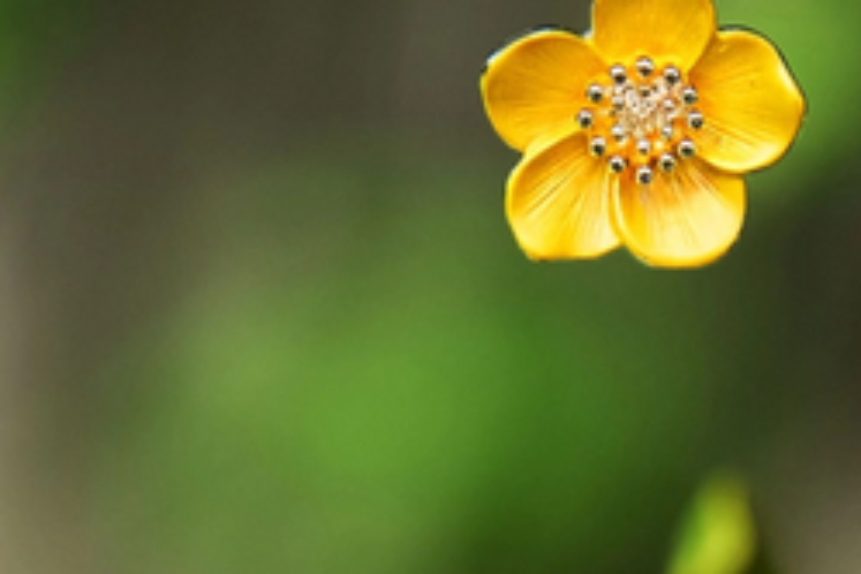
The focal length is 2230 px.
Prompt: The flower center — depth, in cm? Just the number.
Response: 10.8

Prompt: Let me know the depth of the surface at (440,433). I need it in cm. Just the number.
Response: 15.9

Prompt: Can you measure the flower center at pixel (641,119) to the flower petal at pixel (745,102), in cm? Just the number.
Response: 0.5

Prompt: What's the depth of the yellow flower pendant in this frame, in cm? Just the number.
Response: 10.8

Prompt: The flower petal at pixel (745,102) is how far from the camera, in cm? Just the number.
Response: 10.7

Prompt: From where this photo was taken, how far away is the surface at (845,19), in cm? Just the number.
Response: 15.2

